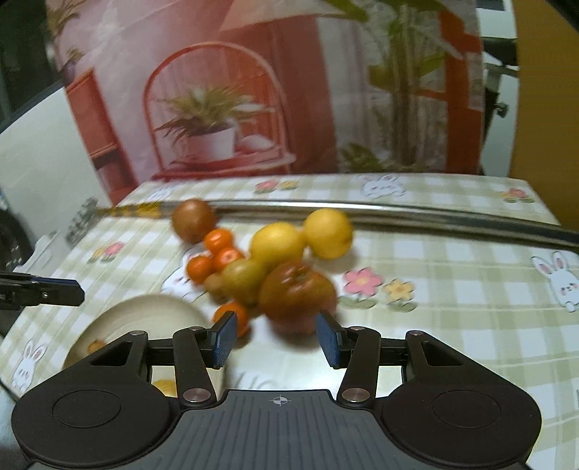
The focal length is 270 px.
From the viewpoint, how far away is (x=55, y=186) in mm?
1042

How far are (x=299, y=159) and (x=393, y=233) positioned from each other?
435 millimetres

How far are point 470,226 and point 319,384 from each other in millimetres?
256

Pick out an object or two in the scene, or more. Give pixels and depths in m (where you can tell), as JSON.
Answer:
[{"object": "small brown fruit", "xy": [95, 345]}, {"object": "yellow-green fruit", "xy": [163, 385]}, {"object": "plate", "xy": [145, 315], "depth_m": 0.275}, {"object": "red apple", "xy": [297, 293], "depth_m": 0.210}]

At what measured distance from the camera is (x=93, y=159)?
0.775m

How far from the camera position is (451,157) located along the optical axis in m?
0.542

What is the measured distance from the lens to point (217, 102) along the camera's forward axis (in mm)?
604

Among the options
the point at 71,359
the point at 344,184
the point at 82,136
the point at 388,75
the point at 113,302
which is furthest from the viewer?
the point at 82,136

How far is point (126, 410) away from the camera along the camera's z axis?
46mm

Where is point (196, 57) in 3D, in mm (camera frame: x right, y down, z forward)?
(-201, -484, 523)

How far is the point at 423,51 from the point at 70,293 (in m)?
0.727

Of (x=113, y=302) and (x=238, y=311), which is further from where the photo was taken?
(x=113, y=302)

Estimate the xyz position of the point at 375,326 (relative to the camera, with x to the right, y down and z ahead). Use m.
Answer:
(0.089, 0.067, 0.227)

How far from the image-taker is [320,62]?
0.492 m

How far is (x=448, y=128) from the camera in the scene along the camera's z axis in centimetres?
50.3

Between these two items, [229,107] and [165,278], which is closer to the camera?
[165,278]

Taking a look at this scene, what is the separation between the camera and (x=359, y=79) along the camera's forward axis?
19.68 inches

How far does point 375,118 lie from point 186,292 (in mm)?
552
